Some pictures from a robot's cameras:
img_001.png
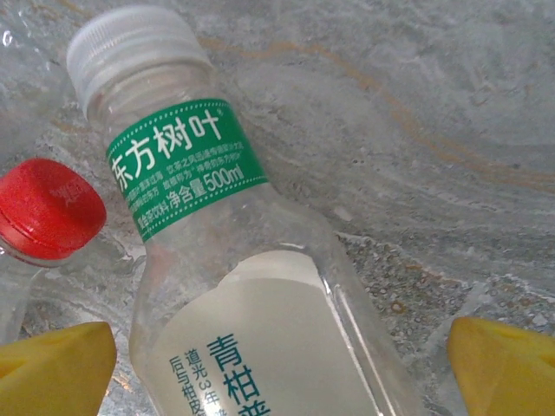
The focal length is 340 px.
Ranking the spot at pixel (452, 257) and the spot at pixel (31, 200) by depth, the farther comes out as the spot at pixel (452, 257).
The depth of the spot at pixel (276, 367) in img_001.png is 7.5 centimetres.
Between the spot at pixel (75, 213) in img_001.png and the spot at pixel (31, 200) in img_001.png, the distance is 1.1 centimetres.
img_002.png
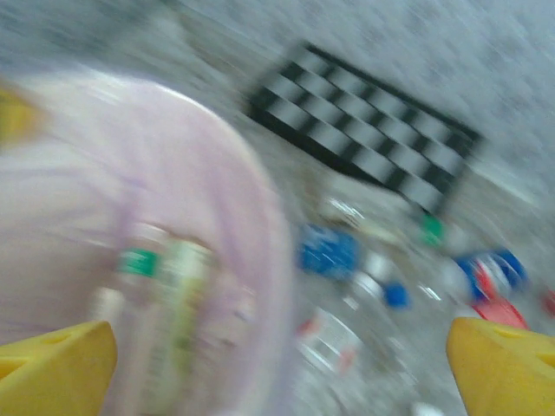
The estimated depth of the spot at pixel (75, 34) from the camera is 65.7 centimetres.
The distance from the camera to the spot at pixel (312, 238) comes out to 42.5 centimetres.
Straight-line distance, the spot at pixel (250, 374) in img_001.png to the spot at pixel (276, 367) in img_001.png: 0.6 centimetres.
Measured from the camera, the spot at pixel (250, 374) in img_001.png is 7.5 centimetres away.
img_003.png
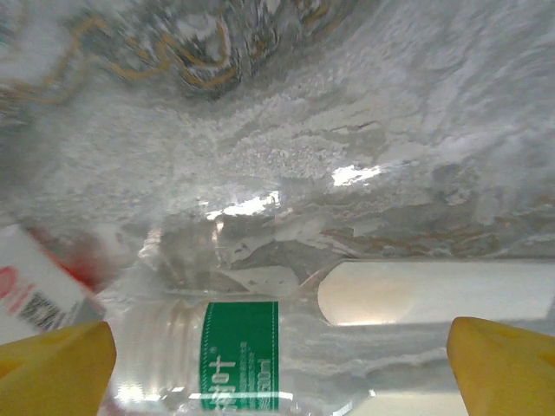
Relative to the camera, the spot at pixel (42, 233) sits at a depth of 13.8 centimetres.
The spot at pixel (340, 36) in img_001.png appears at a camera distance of 13.1 centimetres.
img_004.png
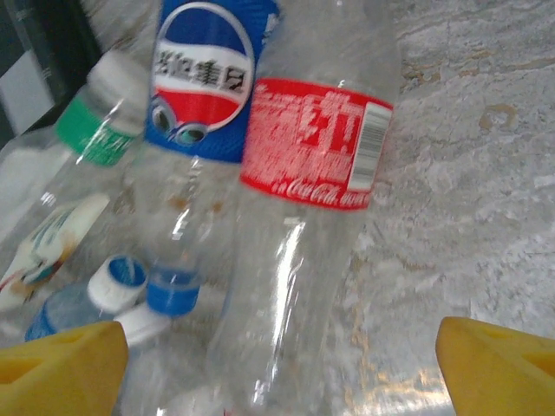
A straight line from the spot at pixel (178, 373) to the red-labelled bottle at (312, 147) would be 17.1 centimetres long.
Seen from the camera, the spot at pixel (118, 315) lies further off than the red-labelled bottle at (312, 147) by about 7.9 centimetres.
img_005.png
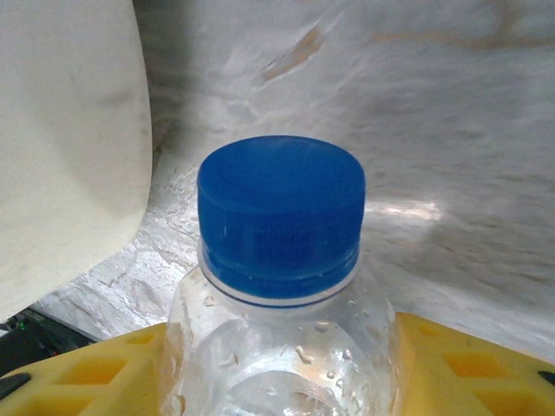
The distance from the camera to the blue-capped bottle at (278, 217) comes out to 5.5 centimetres.
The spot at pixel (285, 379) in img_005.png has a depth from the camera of 6.3 centimetres.
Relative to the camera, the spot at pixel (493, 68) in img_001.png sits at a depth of 12.8 centimetres.
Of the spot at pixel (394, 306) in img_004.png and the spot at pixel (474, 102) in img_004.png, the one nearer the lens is the spot at pixel (474, 102) in img_004.png.
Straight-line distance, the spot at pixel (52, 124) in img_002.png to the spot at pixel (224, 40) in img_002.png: 51.4 centimetres.
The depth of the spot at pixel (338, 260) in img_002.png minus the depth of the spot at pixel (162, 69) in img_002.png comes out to -21.6 centimetres.
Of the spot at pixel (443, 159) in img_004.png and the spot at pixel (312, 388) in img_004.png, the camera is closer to the spot at pixel (443, 159) in img_004.png.
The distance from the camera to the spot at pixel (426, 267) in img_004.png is 17.6 centimetres.
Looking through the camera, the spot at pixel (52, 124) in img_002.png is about 24.7 centimetres away.
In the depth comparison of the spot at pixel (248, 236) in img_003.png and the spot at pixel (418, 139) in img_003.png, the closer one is the spot at pixel (418, 139) in img_003.png.
